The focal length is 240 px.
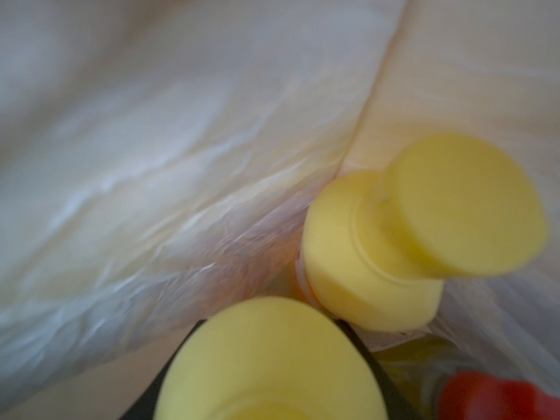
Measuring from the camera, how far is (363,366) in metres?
0.064

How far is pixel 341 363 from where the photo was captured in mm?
63

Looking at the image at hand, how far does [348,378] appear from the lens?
61 millimetres

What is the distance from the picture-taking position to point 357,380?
0.201 feet

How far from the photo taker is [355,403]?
0.059 meters

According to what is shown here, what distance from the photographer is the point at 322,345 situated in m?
0.063
